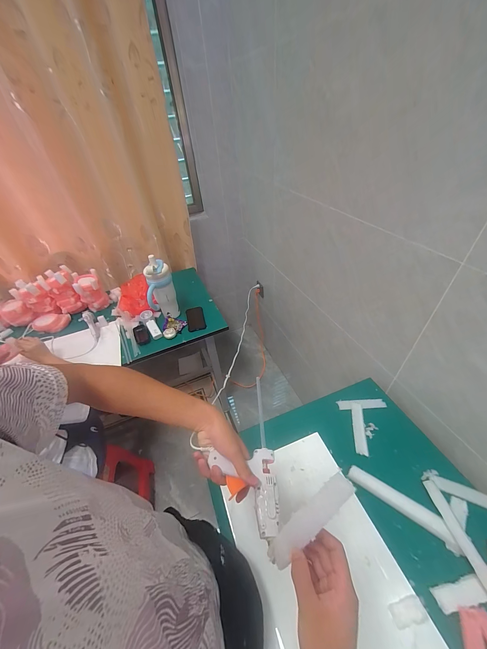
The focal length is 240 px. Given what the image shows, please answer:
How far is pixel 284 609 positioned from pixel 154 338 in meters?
0.878

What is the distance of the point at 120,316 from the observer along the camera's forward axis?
45.66 inches

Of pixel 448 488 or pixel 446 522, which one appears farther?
pixel 448 488

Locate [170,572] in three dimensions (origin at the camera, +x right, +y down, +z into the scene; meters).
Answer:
(-0.088, 0.299, 0.292)

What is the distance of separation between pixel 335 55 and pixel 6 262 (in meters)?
1.553

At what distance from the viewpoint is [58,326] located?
1146 mm

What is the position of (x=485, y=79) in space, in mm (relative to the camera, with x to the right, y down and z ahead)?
(391, -396, 392)

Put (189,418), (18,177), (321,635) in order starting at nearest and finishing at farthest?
(321,635) < (189,418) < (18,177)

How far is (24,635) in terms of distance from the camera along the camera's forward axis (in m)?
0.153

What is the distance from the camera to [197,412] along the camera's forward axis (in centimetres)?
42.7

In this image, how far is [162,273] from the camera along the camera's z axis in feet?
3.216

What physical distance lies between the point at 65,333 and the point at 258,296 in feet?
3.717

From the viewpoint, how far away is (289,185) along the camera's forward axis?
134.4 cm

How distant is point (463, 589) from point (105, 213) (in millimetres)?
1743

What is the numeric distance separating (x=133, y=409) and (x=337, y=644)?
37.3cm

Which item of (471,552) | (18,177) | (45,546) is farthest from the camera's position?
(18,177)

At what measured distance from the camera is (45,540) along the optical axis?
0.637 ft

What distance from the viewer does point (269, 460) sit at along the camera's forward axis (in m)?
0.411

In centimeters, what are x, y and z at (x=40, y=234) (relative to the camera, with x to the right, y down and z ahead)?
(-99.2, -44.2, 118.7)

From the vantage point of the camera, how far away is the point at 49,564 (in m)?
0.187

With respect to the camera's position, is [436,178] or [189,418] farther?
[436,178]

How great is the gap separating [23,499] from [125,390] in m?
0.212

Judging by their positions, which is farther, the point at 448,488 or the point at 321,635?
the point at 448,488
